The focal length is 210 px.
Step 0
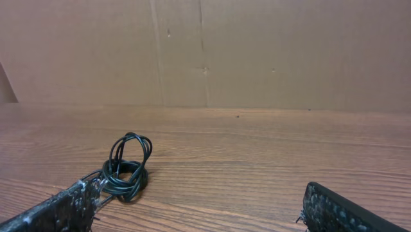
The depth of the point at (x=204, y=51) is 59.2 cm.
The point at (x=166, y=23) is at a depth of 58.7 cm.
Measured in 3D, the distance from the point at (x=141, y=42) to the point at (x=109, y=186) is 44.3 cm.
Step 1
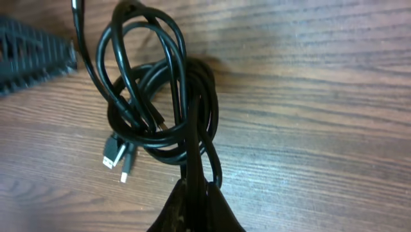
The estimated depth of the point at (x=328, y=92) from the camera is 15.9 cm.
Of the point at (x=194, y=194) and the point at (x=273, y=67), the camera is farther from the point at (x=273, y=67).
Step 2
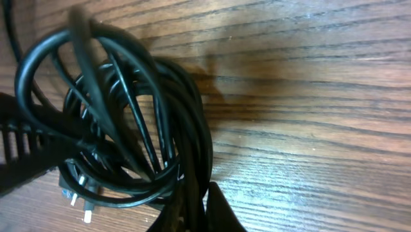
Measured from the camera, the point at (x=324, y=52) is 10.1 cm away.
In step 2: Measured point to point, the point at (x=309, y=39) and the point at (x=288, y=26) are 1.2 cm apart.
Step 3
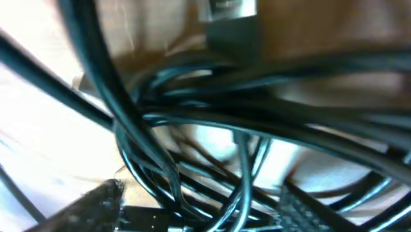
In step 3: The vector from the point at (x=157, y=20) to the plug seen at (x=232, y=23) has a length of 2.4 cm.
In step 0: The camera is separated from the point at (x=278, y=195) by 32.0 cm.
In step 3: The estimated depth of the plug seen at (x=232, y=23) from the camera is 6.0 cm.
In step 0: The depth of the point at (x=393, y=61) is 49.1 cm.
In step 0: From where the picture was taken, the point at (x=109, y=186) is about 33.9 cm away.
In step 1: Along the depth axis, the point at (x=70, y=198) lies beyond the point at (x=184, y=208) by 20.5 cm.
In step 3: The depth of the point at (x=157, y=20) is 6.6 cm.
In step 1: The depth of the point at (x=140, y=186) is 23.5 cm.
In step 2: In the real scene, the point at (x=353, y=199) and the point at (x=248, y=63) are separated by 9.7 cm, point to point.
